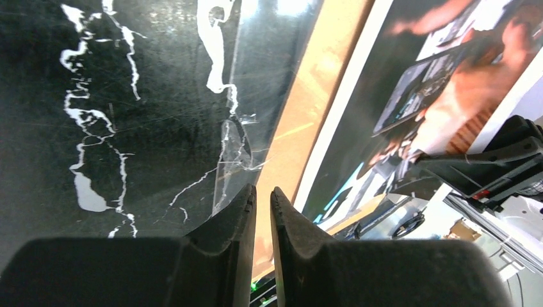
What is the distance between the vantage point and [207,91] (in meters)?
0.113

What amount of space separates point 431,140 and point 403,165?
47 millimetres

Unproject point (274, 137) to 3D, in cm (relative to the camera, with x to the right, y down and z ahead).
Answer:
(0.5, -1.1, 16.1)

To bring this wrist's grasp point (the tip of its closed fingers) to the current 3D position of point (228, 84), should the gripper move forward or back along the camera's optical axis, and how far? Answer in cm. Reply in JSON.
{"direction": "back", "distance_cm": 3.2}

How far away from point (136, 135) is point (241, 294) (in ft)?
0.230

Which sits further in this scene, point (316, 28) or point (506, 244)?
point (506, 244)

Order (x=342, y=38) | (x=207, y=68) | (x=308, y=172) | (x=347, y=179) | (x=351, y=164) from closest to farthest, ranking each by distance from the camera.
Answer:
(x=207, y=68) < (x=342, y=38) < (x=308, y=172) < (x=351, y=164) < (x=347, y=179)

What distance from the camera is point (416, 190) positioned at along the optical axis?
401 millimetres

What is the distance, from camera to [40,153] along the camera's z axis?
0.294 ft

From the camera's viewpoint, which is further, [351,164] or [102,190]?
[351,164]

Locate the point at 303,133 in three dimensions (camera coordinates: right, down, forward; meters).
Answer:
(0.024, -0.014, 0.178)

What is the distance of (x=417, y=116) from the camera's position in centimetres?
28.0

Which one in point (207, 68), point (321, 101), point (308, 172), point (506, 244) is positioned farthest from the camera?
point (506, 244)

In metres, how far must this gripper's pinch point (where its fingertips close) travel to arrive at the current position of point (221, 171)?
0.025

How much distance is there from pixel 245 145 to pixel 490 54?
282 mm

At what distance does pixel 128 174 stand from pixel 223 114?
0.048 meters

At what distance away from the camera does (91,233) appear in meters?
0.126

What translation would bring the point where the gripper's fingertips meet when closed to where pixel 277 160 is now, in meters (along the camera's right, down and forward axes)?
(0.010, -0.015, 0.032)

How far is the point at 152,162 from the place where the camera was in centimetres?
12.1

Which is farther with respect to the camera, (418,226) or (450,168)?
(418,226)

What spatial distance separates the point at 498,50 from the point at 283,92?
27.4 cm

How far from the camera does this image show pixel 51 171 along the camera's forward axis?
9.6cm

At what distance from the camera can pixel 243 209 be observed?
4.12 inches

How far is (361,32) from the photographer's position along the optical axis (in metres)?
0.145

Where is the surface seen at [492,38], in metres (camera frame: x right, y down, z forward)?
(0.209, -0.109, 0.253)

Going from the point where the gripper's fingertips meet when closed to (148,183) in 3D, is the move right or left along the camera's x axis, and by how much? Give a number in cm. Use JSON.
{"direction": "left", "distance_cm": 5.2}

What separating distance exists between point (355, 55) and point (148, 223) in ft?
0.475
